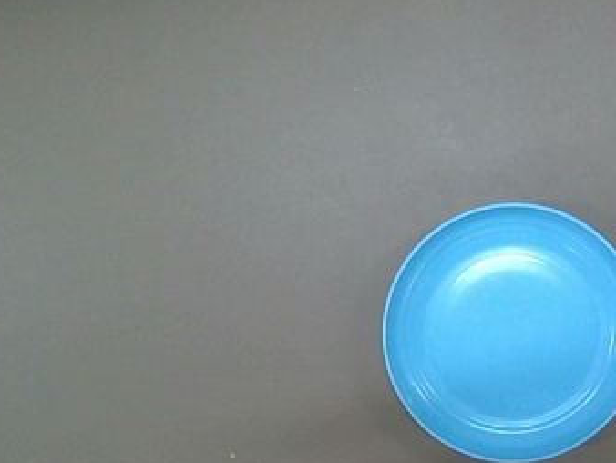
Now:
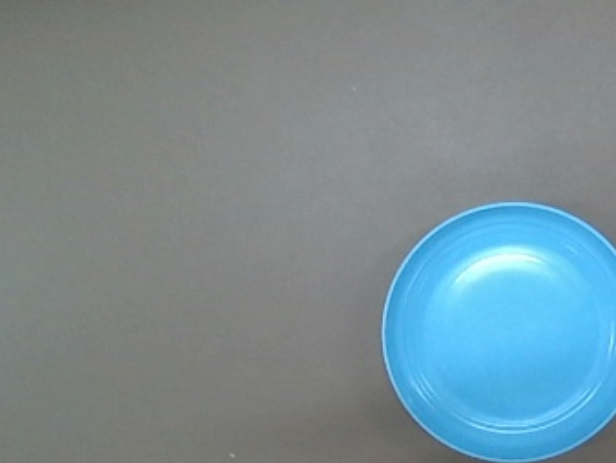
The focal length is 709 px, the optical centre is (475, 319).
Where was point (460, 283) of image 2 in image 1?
[460, 284]
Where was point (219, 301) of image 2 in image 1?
[220, 302]
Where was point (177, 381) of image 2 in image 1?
[178, 382]
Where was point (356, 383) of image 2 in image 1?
[356, 384]
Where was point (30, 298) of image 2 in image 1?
[30, 298]
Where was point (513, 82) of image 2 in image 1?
[513, 83]
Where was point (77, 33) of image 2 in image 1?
[78, 34]
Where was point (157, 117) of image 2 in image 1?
[158, 118]
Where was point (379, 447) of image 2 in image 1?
[380, 447]
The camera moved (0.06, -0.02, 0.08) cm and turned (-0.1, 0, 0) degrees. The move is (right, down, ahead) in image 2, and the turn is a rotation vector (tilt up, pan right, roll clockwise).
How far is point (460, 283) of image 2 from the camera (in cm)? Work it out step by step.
In image 1: (460, 284)
Lens distortion: small
Corrected for the turn = (460, 284) rotated by (0.1, 0, 0) degrees = (460, 283)
Shift in x = 460 - 460 = 0 px, too small to triangulate
Depth: about 54.6 cm
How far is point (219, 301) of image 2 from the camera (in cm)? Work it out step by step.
In image 1: (220, 302)
Lens distortion: small
Corrected for the turn = (220, 302) rotated by (0.1, 0, 0) degrees = (220, 301)
Shift in x = 220 - 219 = 1 px, too small to triangulate
Depth: about 55.1 cm
